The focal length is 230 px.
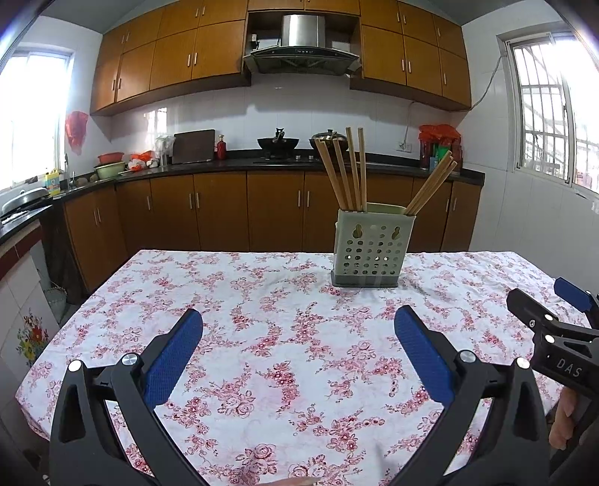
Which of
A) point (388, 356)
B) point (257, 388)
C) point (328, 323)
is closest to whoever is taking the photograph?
point (257, 388)

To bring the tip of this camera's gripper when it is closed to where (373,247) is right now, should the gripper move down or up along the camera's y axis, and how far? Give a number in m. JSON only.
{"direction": "up", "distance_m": 0.027}

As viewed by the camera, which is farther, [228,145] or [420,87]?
[228,145]

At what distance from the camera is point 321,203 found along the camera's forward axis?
1532mm

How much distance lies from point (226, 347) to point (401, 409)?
0.738 ft

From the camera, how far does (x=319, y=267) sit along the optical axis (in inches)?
18.80

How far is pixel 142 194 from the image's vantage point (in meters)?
1.43

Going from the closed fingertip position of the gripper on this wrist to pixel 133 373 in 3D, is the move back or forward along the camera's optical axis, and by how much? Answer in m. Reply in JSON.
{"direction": "back", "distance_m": 0.074}

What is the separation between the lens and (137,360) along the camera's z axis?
0.06 meters

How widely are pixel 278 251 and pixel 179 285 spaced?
49.87 inches

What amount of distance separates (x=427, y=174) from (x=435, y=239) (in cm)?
53.7

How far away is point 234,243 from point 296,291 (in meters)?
1.30

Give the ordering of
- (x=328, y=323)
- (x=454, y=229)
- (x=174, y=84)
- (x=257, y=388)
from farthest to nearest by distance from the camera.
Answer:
1. (x=454, y=229)
2. (x=174, y=84)
3. (x=328, y=323)
4. (x=257, y=388)

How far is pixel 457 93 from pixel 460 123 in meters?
0.37

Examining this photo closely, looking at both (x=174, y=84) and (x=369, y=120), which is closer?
(x=174, y=84)

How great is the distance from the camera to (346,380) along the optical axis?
0.23 m

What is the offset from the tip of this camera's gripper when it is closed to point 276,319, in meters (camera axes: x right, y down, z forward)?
(-0.033, 0.077, 0.194)

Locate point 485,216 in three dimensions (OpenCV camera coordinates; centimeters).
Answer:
(159.3, -22.4, 148.6)

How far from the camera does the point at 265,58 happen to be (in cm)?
129.0

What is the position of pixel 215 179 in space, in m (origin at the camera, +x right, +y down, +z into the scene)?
(-0.558, -0.423, 1.433)

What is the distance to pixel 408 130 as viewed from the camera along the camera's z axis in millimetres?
1855

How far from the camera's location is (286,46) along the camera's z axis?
117.6 cm

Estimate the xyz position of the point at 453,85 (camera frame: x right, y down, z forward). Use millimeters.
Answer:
(1370, -1392, 1335)

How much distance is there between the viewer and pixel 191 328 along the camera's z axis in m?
0.10

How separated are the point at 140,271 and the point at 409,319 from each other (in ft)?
1.67

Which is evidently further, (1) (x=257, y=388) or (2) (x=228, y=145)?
(2) (x=228, y=145)

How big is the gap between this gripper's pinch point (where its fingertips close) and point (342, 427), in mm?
157
